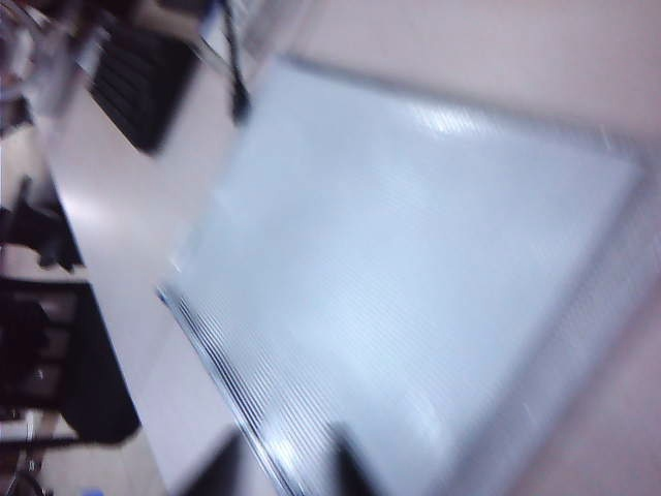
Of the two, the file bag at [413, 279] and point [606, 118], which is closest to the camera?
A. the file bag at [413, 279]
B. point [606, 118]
B. point [606, 118]
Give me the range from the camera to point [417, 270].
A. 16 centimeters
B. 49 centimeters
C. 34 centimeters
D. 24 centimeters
D. 24 centimeters
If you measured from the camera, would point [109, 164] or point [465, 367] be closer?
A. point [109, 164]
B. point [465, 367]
B. point [465, 367]
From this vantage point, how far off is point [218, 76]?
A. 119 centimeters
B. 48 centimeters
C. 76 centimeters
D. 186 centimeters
B. 48 centimeters
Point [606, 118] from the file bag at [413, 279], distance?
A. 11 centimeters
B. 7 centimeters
A. 11 centimeters
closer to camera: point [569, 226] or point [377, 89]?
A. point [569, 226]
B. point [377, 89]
A. point [569, 226]
